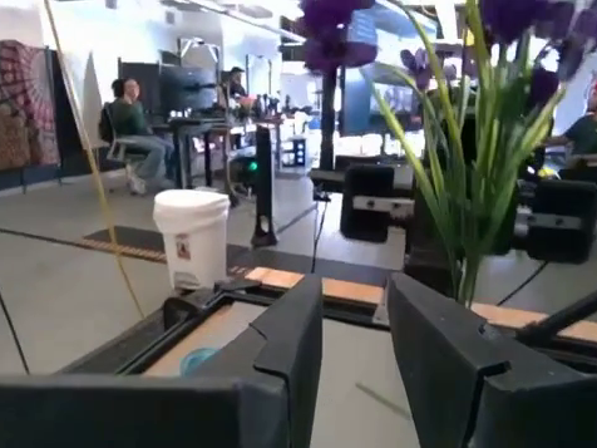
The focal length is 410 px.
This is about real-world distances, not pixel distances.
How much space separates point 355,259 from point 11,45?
440.3 cm

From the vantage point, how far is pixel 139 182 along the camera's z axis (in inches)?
187.56

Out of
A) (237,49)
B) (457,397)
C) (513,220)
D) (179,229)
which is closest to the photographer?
(457,397)

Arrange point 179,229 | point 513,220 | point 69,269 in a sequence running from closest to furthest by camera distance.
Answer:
1. point 513,220
2. point 179,229
3. point 69,269

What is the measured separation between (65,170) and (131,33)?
1940 mm

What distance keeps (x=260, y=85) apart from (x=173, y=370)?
5129 mm

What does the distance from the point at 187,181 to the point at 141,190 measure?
2.406 feet

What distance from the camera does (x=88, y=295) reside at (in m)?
2.603

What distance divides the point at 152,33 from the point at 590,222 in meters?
6.042

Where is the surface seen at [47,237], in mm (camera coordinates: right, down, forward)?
(-2132, 118, 3530)

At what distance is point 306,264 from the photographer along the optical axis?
3059 mm

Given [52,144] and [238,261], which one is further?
[52,144]

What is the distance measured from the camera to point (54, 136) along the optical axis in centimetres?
507.5

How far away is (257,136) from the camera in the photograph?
10.827ft

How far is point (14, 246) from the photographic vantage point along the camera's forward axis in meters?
3.349

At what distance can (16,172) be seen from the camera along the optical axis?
482.8 cm

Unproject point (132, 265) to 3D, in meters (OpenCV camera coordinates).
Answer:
(-1.211, 0.304, 3.020)

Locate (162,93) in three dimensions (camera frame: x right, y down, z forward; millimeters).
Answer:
(-1322, -1271, 4030)

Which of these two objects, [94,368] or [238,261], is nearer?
[94,368]

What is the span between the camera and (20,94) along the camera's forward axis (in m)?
4.690

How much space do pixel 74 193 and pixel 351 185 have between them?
17.597 ft

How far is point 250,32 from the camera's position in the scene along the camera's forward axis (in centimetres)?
538.1

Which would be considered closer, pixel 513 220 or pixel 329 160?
pixel 513 220
